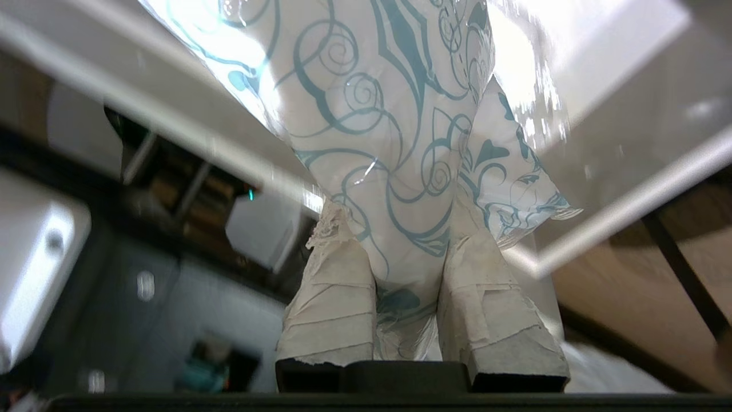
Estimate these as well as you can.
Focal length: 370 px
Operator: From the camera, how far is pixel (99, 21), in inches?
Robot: It's roughly 10.9 inches from the lens.
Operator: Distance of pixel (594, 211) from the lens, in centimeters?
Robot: Looks like 33.8 centimeters.
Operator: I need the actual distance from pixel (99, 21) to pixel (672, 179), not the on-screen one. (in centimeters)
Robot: Roughly 45.9 centimeters in a straight line.
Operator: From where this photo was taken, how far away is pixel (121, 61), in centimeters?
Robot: Maybe 26.6 centimeters.
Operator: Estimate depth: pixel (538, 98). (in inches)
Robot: 14.2 inches from the camera.
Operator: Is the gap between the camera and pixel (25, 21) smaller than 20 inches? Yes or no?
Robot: yes
